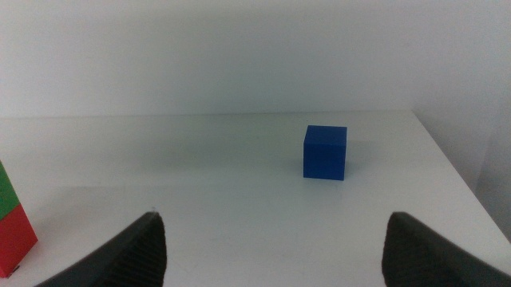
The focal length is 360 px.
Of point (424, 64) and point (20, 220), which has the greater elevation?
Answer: Point (424, 64)
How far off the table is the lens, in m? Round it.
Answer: About 0.26 meters
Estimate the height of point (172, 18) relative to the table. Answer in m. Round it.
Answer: About 0.16 meters
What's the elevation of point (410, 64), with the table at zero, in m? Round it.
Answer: About 0.08 meters
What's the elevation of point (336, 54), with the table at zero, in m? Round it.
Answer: About 0.10 meters
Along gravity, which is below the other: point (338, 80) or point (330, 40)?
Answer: Point (338, 80)
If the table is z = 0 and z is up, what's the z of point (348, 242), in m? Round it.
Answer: About 0.00 meters
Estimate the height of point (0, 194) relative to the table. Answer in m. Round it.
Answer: About 0.07 meters
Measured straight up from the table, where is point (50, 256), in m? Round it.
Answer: About 0.00 meters
